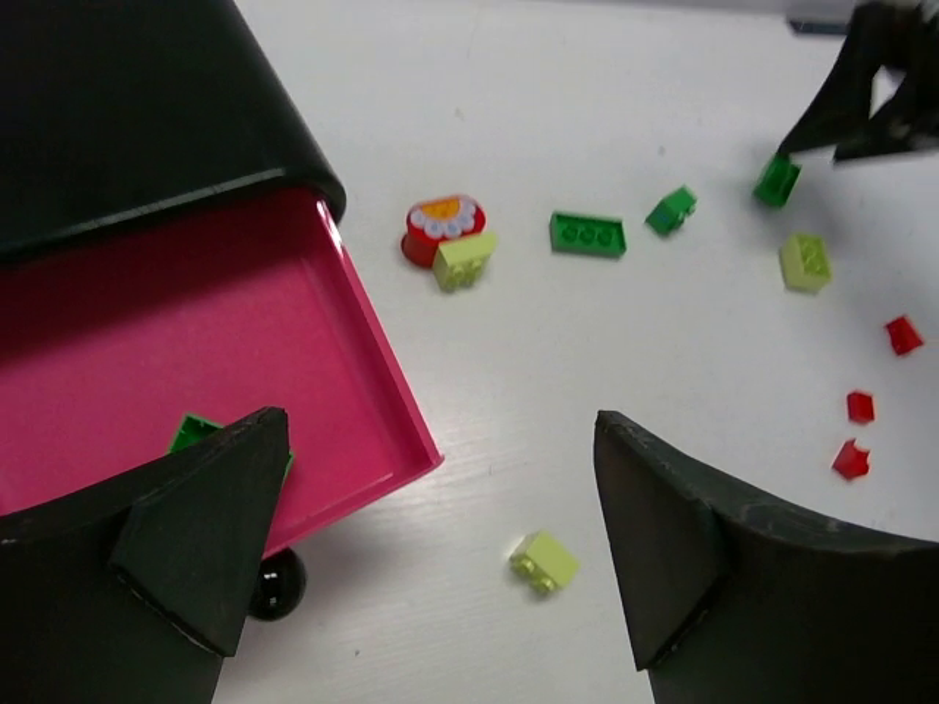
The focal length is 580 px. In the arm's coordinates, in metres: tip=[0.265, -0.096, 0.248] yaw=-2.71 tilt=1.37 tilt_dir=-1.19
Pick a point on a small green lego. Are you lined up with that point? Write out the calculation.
Small green lego: pixel (539, 561)
Where the gripper would land if lowered straight down: (358, 555)
Error right in the picture ≈ 0.107 m
Error up in the picture ≈ -0.003 m
Picture right, in the arm's axes = (cos(yaw), sin(yaw)) = (cos(-2.71), sin(-2.71)) = (-0.908, -0.418)
Picture up, in the arm's axes = (-sin(yaw), cos(yaw)) = (0.418, -0.908)
Move = error right * picture right + error up * picture up = 0.107 * (-0.908, -0.418) + (-0.003) * (0.418, -0.908) = (-0.098, -0.042) m
Target = tip + move = (0.265, -0.096) + (-0.098, -0.042) = (0.167, -0.138) m
Length of the move = sqrt((-0.098)^2 + (-0.042)^2) = 0.107 m
Lined up (within 0.02 m)? 0.107 >= 0.02, so no
